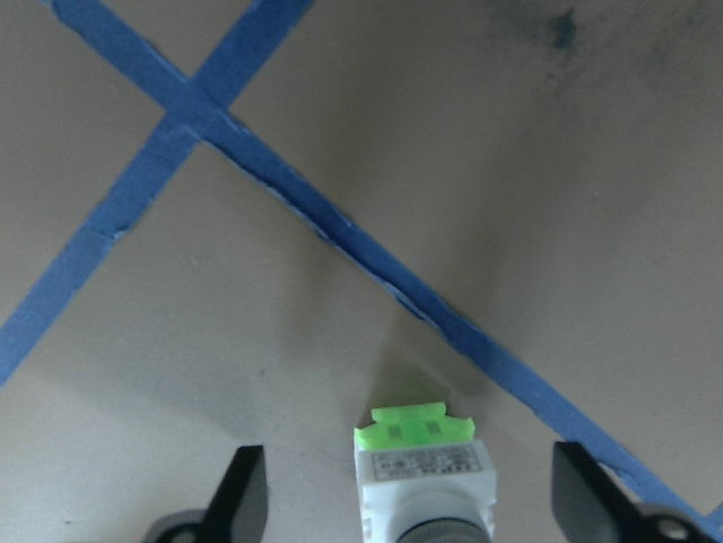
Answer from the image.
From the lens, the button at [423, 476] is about 5.5 inches away.
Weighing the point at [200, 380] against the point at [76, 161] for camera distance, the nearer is the point at [76, 161].
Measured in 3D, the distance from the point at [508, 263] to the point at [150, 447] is 4.9 inches.
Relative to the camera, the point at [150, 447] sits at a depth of 6.4 inches.
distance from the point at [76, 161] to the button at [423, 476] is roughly 4.8 inches
